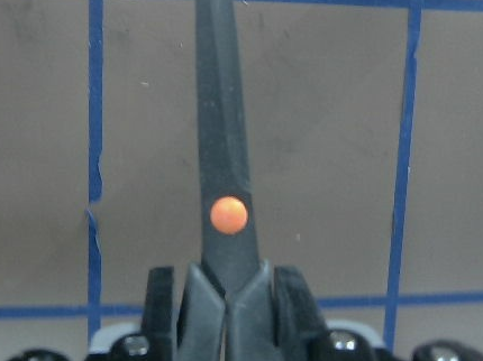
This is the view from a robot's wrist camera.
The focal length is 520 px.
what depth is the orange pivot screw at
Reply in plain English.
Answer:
Looking through the camera, the orange pivot screw is about 145 mm away.
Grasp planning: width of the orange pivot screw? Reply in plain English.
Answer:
The span of the orange pivot screw from edge to edge is 10 mm.
